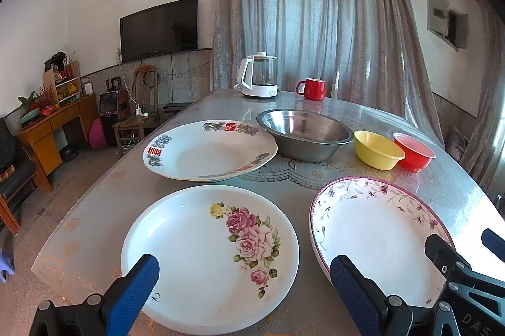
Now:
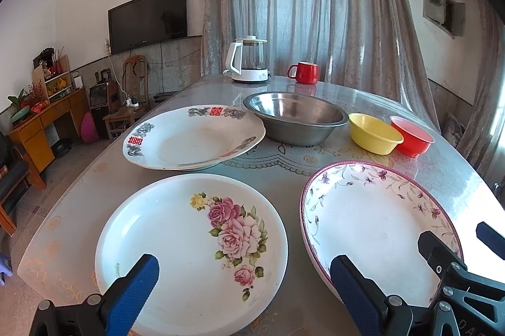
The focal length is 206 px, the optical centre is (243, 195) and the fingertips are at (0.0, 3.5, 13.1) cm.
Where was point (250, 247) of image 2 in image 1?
[265, 252]
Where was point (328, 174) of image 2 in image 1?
[334, 188]
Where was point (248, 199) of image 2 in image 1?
[263, 210]
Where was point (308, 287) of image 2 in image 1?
[315, 289]
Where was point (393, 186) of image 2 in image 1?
[394, 199]
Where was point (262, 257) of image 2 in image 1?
[275, 260]
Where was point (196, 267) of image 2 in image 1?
[215, 269]
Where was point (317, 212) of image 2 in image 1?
[324, 222]
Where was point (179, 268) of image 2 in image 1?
[199, 269]
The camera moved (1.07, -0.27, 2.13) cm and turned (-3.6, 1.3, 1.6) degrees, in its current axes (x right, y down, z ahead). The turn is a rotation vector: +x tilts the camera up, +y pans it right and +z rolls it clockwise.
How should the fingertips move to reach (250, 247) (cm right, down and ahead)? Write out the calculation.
Same point in image 1: (265, 252)
Lens distortion: too large to triangulate
Estimated depth ≈ 16.3 cm
Right of the camera ≈ 0.5 cm
Down from the camera ≈ 4.3 cm
Offset = (right, down, depth) − fingertips = (0.5, 4.3, 16.3) − (0.0, 3.5, 13.1) = (0.5, 0.8, 3.2) cm
If I closed now, would that point be between the fingertips? no
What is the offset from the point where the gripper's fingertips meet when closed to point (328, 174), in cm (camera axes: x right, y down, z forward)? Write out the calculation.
Same point in image 1: (334, 188)
Lens distortion: small
Without the rotation = (334, 188) rotated by (3.6, -1.3, -1.6) degrees = (328, 173)
Disparity in y = 173 − 174 = -1 px, too small to triangulate
Estimated depth ≈ 21.4 cm
Right of the camera ≈ 9.4 cm
Down from the camera ≈ -2.3 cm
Offset = (right, down, depth) − fingertips = (9.4, -2.3, 21.4) − (0.0, 3.5, 13.1) = (9.4, -5.8, 8.3) cm
If I closed now, would that point be between the fingertips? no
